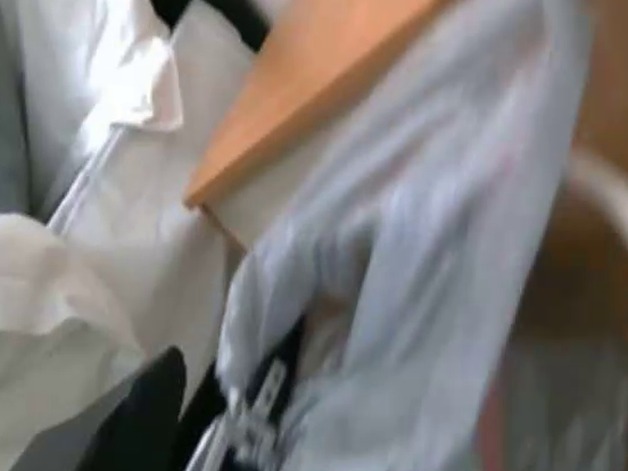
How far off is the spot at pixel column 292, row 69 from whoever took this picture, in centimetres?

Roughly 51.5 centimetres from the viewpoint.

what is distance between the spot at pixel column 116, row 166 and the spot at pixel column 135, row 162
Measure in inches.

It comes to 0.9 inches.

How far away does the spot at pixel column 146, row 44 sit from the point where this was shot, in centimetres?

Close to 72.3 centimetres.

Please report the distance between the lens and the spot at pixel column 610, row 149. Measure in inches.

It's about 16.9 inches away.

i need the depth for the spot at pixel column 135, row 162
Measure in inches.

I'd say 26.1 inches.

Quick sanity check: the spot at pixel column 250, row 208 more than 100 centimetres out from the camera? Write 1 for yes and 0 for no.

0

